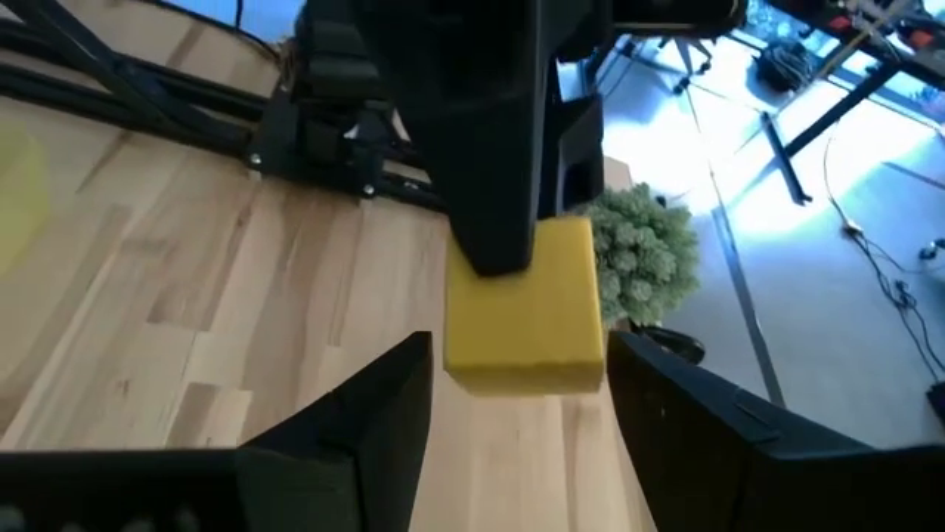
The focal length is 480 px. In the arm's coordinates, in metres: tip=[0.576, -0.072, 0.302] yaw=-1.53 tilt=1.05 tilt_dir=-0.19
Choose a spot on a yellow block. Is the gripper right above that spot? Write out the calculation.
Yellow block: at (523, 346)
Going straight down, the gripper lands at: (528, 349)
Error right in the image: about -0.006 m
Error up in the image: about -0.004 m
Image right, in the arm's axes = (cos(yaw), sin(yaw)) = (cos(-1.53), sin(-1.53)) = (0.041, -0.999)
Image up, in the arm's axes = (-sin(yaw), cos(yaw)) = (0.999, 0.041)
Move = error right * image right + error up * image up = -0.006 * (0.041, -0.999) + (-0.004) * (0.999, 0.041) = (-0.004, 0.006) m
New position = tip + move = (0.576, -0.072) + (-0.004, 0.006) = (0.572, -0.066) m
Distance to move = sqrt((-0.004)^2 + 0.006^2) = 0.007 m
Lined up (within 0.02 m)? 0.007 < 0.02, so yes
